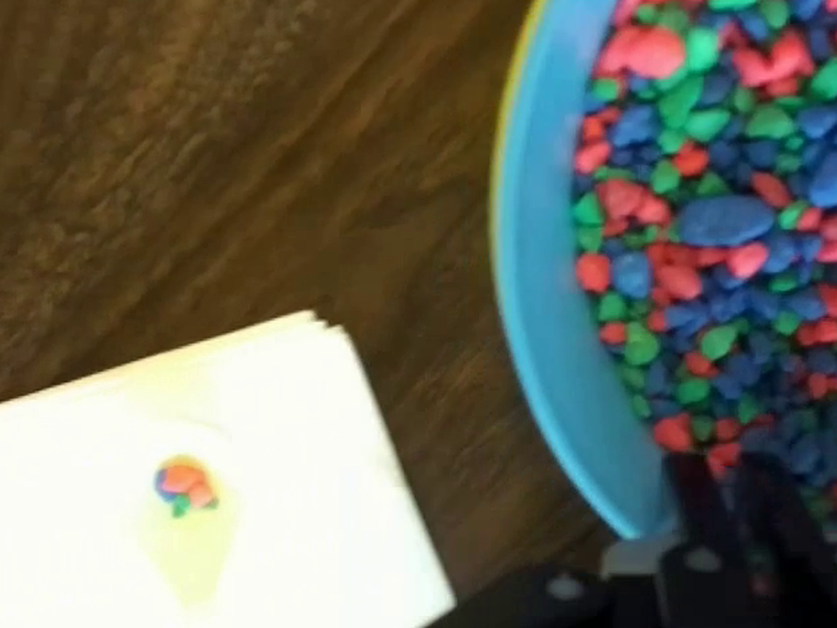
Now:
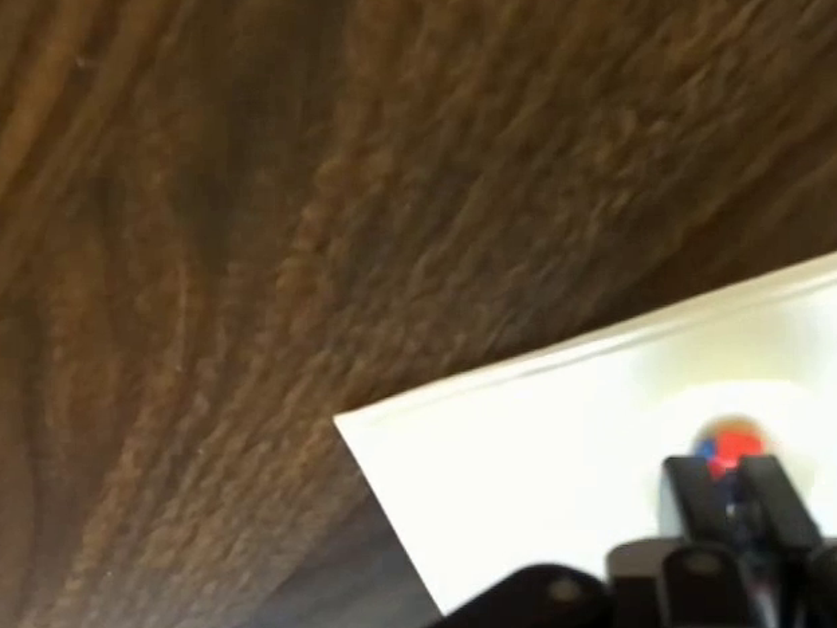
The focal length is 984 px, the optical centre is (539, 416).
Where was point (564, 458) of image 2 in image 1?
[54, 484]
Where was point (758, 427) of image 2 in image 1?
[204, 464]
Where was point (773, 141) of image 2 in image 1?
[169, 251]
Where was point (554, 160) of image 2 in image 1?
[7, 257]
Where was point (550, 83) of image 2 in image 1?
out of view
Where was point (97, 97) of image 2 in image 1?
out of view
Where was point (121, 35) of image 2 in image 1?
out of view
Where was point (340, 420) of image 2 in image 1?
out of view
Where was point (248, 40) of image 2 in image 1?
out of view
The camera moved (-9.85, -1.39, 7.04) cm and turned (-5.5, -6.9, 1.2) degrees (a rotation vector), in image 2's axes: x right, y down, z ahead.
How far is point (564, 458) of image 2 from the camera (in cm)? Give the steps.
Match in image 1: (54, 484)
Lens distortion: small
With the camera's turn undone = (54, 484) rotated by (5.5, 6.9, -1.2) degrees = (195, 397)
Disparity in x = 195 − 564 = -369 px
Pixels from centre = 195 − 539 = -344 px
Depth = (focal length × move right − pixels from centre × move ahead) / disparity = (984 × (-9.85) − (-344) × 7.04) / (-369) = (-9692.4 − (-2421.76)) / (-369) = -7270.64 / (-369) = 19.7 cm
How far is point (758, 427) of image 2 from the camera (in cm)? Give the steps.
Match in image 1: (204, 464)
Lens distortion: small
With the camera's turn undone = (204, 464) rotated by (5.5, 6.9, -1.2) degrees = (332, 375)
Disparity in x = 332 − 758 = -426 px
Pixels from centre = 332 − 539 = -207 px
Depth = (focal length × move right − pixels from centre × move ahead) / disparity = (984 × (-9.85) − (-207) × 7.04) / (-426) = (-9692.4 − (-1457.28)) / (-426) = -8235.12 / (-426) = 19.3 cm
